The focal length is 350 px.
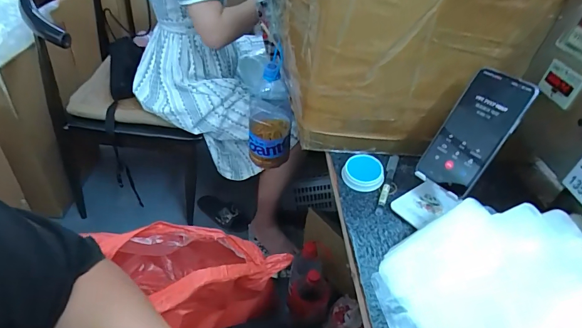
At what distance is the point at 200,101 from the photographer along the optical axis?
98.8 cm

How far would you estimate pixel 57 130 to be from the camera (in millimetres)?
1053

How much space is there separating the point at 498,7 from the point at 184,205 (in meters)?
1.213

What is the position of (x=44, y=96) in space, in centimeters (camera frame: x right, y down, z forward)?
(-69.4, -18.9, 99.5)

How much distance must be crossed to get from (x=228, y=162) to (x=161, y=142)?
0.204 meters

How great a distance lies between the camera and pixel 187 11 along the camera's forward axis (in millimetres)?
893

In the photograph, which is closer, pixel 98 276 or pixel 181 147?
pixel 98 276

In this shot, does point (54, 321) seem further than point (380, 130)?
No

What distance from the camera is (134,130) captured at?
40.84 inches

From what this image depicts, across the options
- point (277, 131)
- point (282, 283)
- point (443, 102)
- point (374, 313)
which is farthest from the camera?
point (282, 283)

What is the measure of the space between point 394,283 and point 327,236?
53.4 centimetres

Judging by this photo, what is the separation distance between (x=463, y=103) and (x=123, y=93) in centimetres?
100.5

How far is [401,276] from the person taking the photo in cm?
41.3

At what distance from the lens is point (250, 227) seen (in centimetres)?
124.4

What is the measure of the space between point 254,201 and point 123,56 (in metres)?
0.679

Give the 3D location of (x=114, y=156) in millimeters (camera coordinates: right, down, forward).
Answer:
(-554, -23, 1109)

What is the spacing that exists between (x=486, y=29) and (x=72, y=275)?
0.546 meters

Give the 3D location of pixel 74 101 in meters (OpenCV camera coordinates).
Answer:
(-0.647, -0.185, 1.055)

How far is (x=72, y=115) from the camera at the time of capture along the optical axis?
1.031 meters

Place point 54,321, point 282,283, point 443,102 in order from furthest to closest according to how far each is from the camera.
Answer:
point 282,283
point 443,102
point 54,321

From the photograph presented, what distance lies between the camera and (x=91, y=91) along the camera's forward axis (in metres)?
1.096

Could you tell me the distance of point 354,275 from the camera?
0.432 m

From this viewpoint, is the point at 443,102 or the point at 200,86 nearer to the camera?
the point at 443,102
